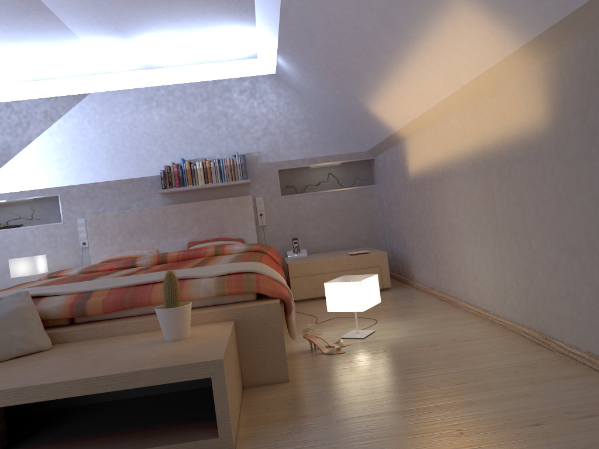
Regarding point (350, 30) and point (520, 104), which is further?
point (350, 30)

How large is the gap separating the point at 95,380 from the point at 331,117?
4057mm

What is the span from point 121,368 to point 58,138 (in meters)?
4.16

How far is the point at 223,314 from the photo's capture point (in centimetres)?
229

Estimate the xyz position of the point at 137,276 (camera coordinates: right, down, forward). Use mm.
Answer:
(-874, 283, 2802)

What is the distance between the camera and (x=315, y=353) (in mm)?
2727

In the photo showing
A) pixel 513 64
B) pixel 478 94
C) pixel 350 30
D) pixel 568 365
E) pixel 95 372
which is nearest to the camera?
pixel 95 372

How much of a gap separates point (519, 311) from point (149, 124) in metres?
3.98

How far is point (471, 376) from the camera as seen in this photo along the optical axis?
82.4 inches

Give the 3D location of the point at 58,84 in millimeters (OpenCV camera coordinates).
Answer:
(-2402, -1398, 5176)

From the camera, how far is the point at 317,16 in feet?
11.0

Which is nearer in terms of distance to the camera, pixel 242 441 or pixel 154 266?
pixel 242 441

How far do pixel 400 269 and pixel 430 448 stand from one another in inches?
135

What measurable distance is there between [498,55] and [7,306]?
239cm

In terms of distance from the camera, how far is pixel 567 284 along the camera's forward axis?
7.05ft

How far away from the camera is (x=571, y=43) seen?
1.92m

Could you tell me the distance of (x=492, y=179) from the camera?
2.72 metres

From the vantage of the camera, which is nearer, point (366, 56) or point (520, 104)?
point (520, 104)

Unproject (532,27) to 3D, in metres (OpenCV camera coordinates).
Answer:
(0.90, -0.76, 2.00)

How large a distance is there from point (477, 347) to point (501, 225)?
0.65 metres

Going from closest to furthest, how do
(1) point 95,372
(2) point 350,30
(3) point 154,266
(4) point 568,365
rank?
(1) point 95,372, (4) point 568,365, (2) point 350,30, (3) point 154,266

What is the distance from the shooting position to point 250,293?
2.43 meters

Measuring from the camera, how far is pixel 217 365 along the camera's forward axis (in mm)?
1651
